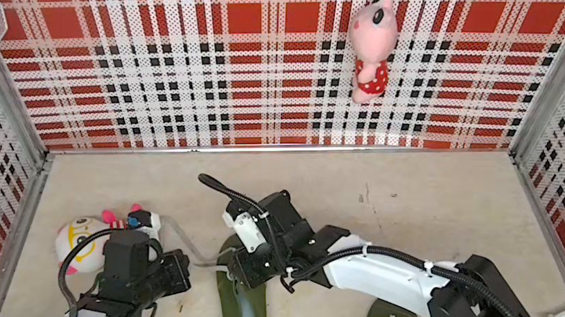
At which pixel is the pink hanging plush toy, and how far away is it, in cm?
(373, 21), 91.9 cm
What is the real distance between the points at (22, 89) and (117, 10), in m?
0.32
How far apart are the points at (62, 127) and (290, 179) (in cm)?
56.0
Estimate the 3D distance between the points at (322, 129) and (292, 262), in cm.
62.3
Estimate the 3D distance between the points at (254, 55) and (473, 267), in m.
0.70
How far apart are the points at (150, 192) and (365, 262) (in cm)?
66.4
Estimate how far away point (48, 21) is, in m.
1.00
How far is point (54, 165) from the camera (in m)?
1.22
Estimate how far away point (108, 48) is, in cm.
106.5
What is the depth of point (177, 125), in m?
1.24
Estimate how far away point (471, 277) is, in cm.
56.8
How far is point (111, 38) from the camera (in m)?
1.04
